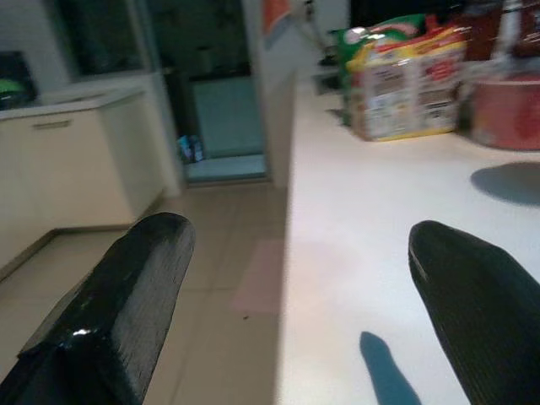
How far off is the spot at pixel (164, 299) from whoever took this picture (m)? Approximately 0.079 m.
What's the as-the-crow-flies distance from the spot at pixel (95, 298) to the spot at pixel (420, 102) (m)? Approximately 0.515 m.
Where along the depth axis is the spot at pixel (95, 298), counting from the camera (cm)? Approximately 6.0 cm.
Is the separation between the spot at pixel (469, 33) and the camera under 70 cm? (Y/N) Y.
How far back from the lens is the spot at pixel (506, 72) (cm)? Approximately 46.8 cm.
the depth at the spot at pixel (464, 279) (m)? Approximately 0.074 m.
